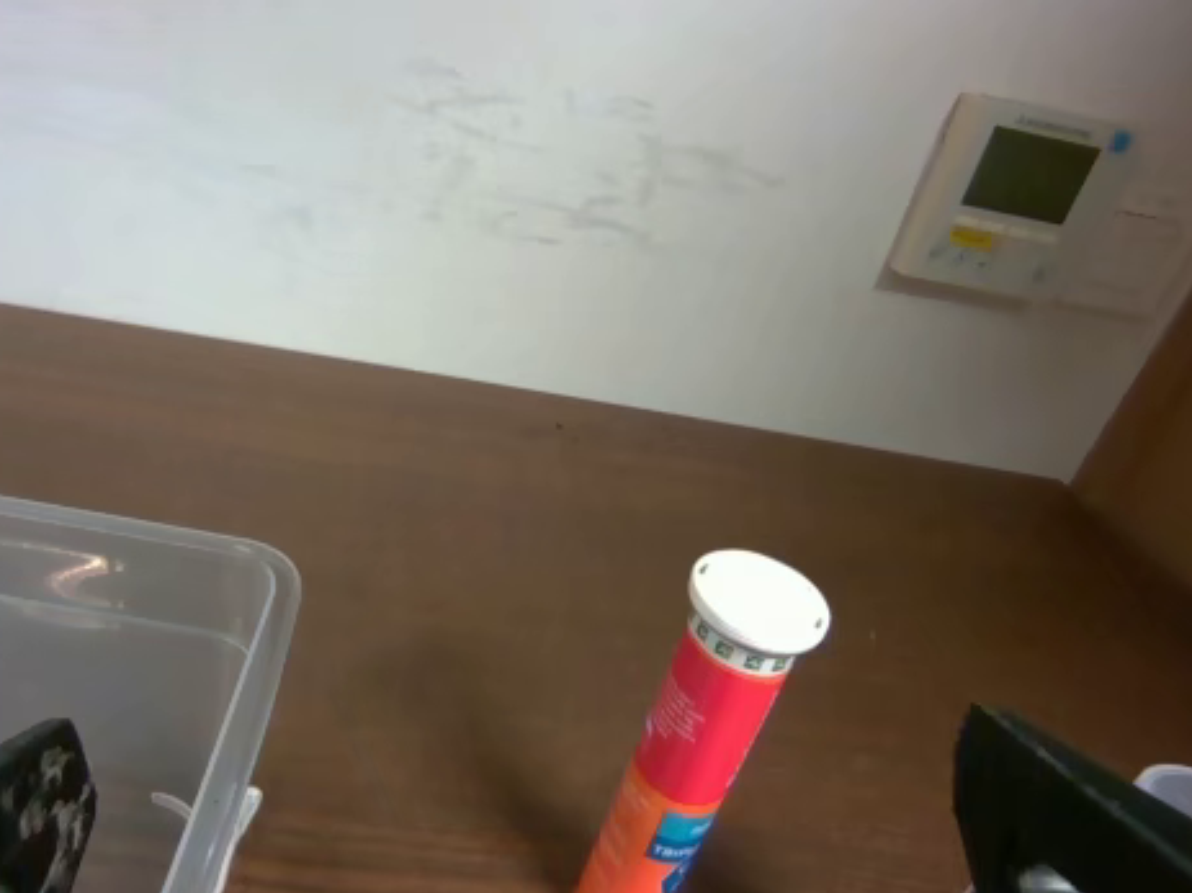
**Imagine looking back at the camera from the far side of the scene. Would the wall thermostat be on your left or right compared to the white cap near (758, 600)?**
left

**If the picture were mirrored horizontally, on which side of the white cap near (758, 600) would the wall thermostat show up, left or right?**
left

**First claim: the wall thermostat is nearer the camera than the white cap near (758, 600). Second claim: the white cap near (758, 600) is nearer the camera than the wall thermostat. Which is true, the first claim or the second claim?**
the second claim

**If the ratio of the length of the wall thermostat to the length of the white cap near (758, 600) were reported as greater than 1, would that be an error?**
no

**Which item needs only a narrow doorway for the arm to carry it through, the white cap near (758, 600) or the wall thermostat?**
the white cap

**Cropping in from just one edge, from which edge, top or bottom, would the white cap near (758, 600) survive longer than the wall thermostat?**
top

